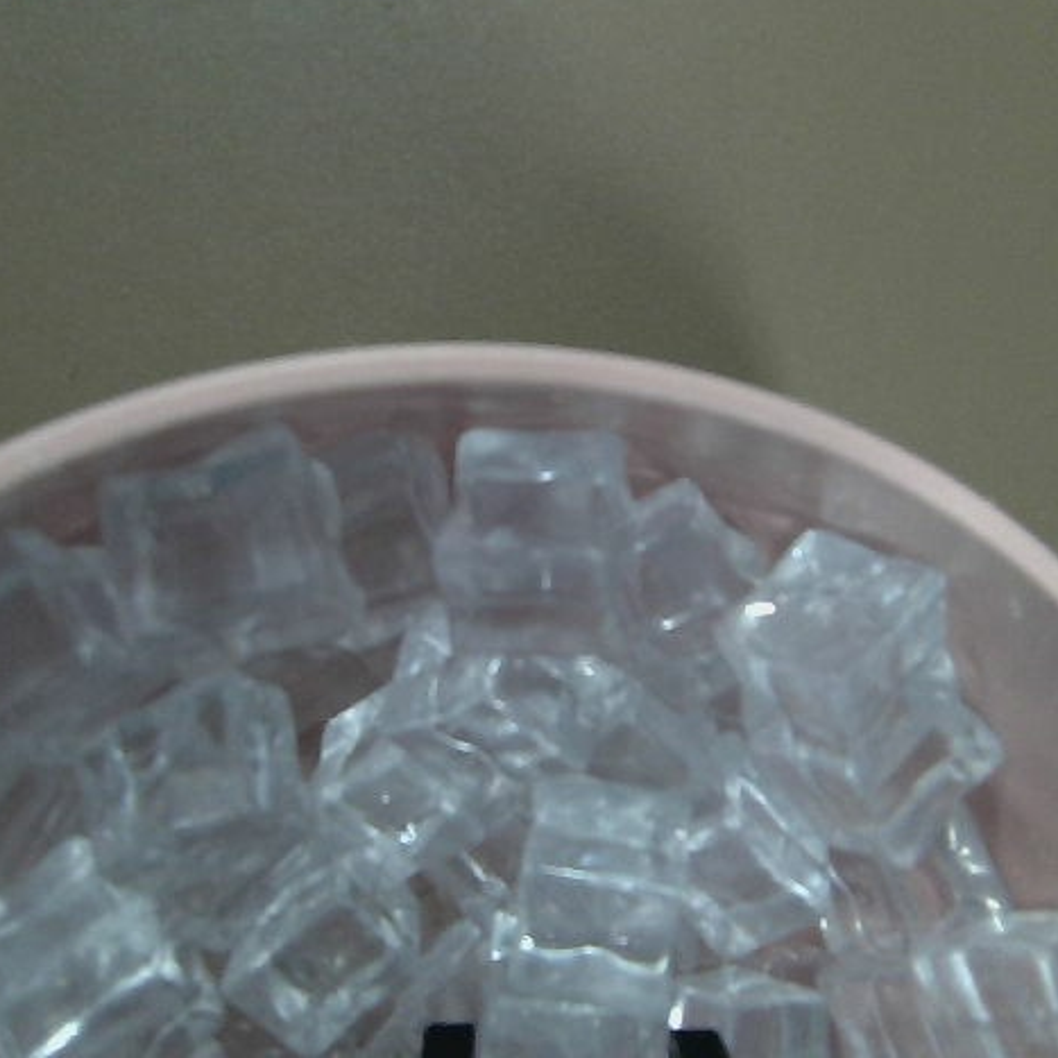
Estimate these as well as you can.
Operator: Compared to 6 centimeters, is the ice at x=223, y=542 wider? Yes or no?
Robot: No.
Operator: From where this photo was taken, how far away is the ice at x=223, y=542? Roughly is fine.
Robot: 12 centimeters.
